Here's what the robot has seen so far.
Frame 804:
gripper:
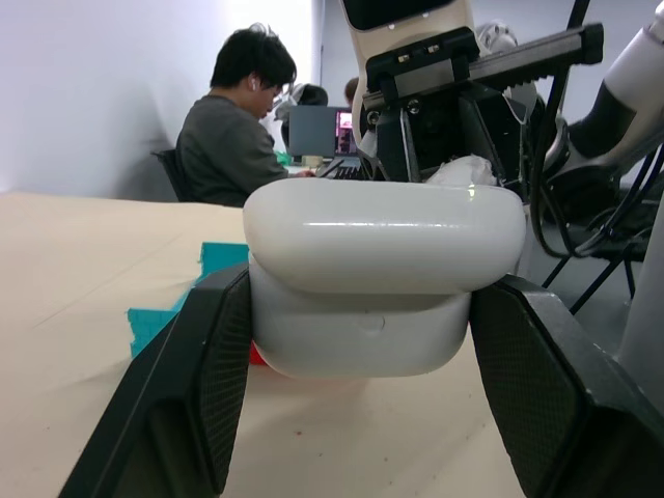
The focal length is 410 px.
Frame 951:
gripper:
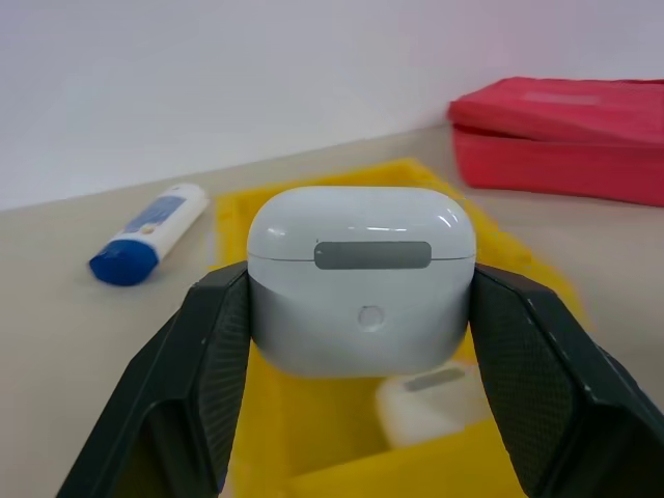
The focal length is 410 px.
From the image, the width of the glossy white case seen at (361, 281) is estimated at 4.9cm.
